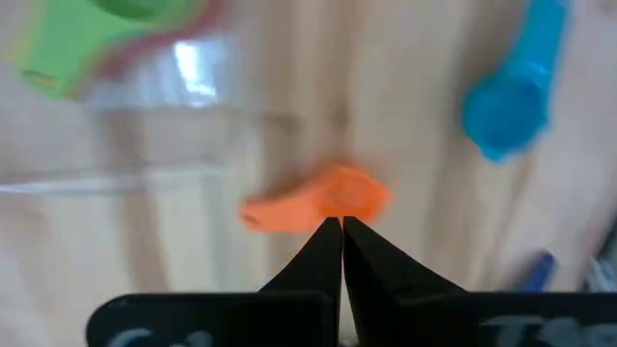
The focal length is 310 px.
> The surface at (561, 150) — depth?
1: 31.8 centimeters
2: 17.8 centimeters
1
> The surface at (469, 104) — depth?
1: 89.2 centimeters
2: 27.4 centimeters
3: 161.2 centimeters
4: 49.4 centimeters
2
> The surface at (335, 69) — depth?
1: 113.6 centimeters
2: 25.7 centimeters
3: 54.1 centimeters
2
